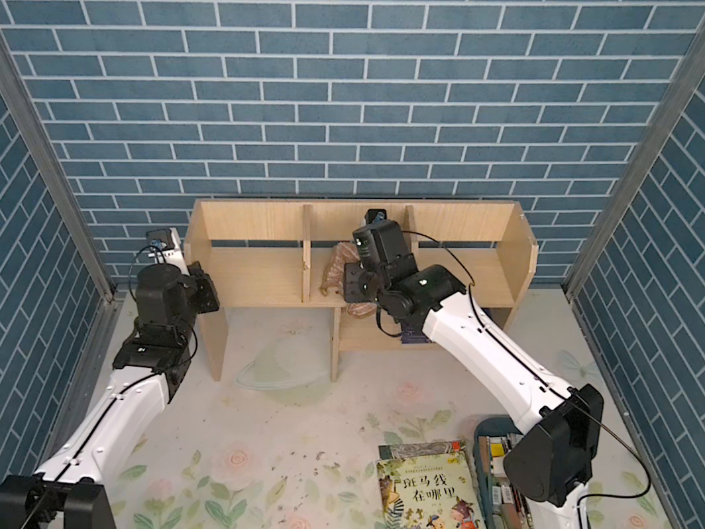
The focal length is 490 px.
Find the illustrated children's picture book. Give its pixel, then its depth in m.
(436, 523), 0.851 m
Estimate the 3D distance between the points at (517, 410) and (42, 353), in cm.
90.1
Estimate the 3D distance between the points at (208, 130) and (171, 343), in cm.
51.4
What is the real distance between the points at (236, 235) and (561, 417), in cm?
62.6
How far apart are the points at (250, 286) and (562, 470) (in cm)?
57.5
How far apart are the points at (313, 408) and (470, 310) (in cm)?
49.7
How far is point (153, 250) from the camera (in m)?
0.683
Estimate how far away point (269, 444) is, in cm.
96.4
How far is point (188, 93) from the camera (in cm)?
89.7
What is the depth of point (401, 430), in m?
0.984
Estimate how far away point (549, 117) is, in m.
0.938
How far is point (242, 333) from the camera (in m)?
1.140
